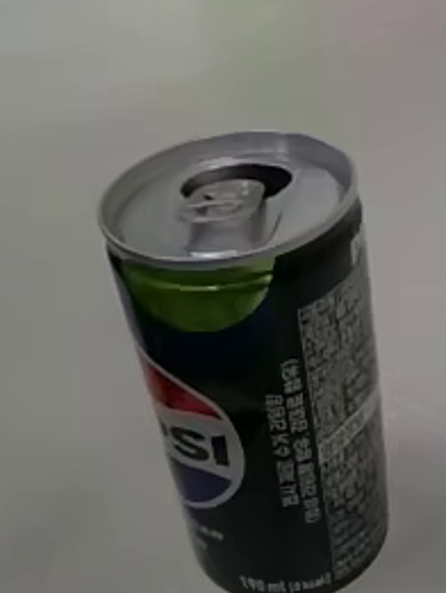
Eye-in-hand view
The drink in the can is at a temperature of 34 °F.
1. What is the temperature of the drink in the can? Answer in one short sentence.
The drink is at 34 °F.
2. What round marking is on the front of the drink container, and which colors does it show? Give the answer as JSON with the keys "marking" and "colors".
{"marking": "round Pepsi logo", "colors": ["red", "white", "blue"]}
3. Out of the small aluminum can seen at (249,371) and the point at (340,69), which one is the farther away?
the point at (340,69)
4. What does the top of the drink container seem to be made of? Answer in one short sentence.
It seems to be made of thin, silvery metal.
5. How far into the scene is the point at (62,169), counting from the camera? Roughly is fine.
~445 mm
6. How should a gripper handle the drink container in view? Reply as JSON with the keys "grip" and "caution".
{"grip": "hold it gently around the sides", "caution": "keep it upright because it is open and may spill, and do not squeeze hard enough to dent it"}
